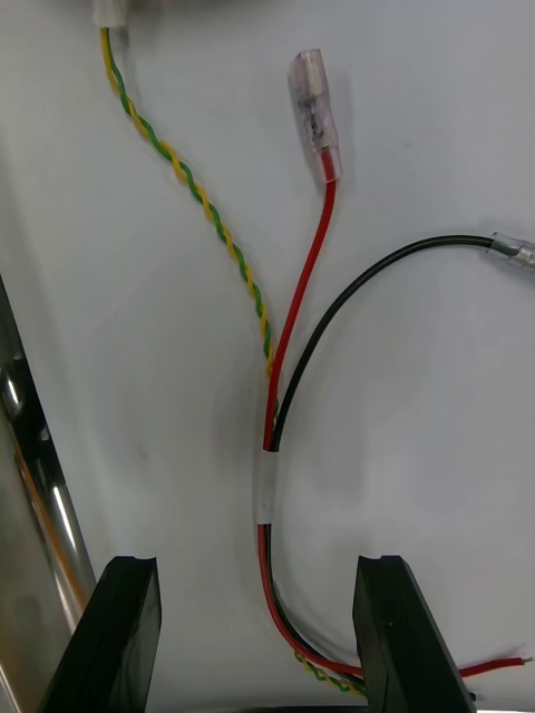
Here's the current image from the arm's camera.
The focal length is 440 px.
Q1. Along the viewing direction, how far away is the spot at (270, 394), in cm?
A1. Maybe 11cm.

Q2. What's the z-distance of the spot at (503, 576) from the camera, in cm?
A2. Maybe 12cm.

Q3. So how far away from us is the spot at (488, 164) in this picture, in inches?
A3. That's 4in.

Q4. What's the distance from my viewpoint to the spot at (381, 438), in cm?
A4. Looks like 11cm.

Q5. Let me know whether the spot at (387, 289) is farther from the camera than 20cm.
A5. no

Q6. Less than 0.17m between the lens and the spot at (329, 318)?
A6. yes

